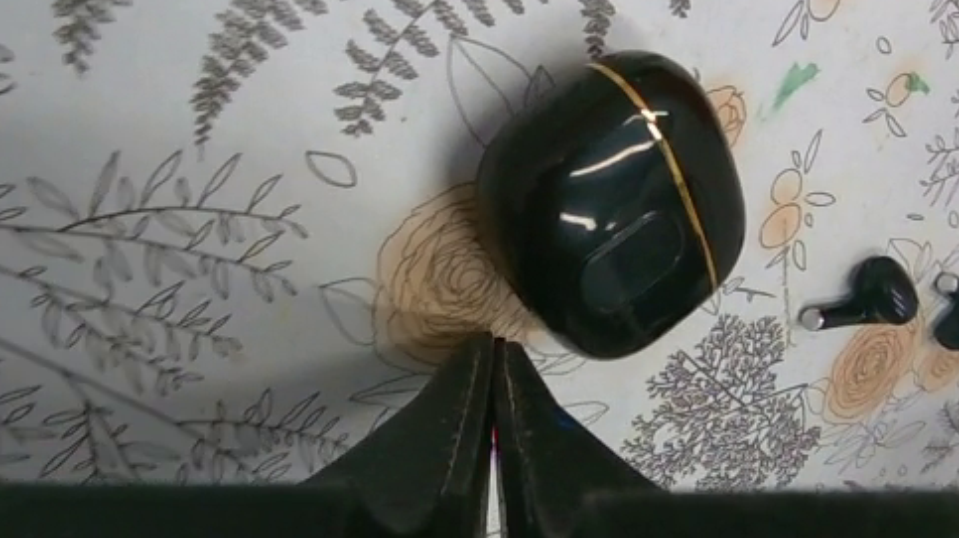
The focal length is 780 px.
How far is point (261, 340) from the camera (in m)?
0.129
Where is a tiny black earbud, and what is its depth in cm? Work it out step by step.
Pixel: (882, 290)
Endpoints: (856, 268), (860, 323)
Size in pixels = sqrt((860 - 856)^2 + (323 - 268)^2) = 55 px
Actual size: about 1.5 cm
Depth = focal length * actual size / size in pixels = 780 * 1.5 / 55 = 21.3 cm
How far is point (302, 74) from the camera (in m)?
0.114
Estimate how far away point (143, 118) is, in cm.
10.6
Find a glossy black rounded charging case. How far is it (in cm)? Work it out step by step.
Pixel: (608, 185)
Endpoints: (512, 283), (720, 127)
Size in pixels = sqrt((720 - 512)^2 + (283 - 127)^2) = 260 px
Actual size: about 4.3 cm
Depth = focal length * actual size / size in pixels = 780 * 4.3 / 260 = 12.9 cm
